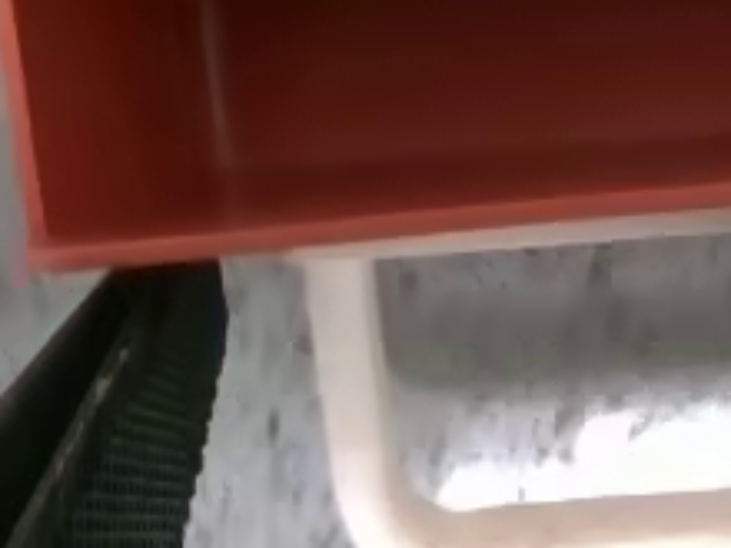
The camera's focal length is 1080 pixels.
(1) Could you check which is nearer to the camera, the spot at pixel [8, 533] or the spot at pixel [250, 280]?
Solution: The spot at pixel [8, 533].
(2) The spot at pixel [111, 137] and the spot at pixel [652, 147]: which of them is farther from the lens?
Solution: The spot at pixel [652, 147].
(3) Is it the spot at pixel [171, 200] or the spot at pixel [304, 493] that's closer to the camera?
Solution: The spot at pixel [171, 200].
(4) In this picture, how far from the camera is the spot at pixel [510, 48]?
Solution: 159 millimeters.
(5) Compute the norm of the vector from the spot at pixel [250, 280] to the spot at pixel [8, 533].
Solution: 94 millimeters.
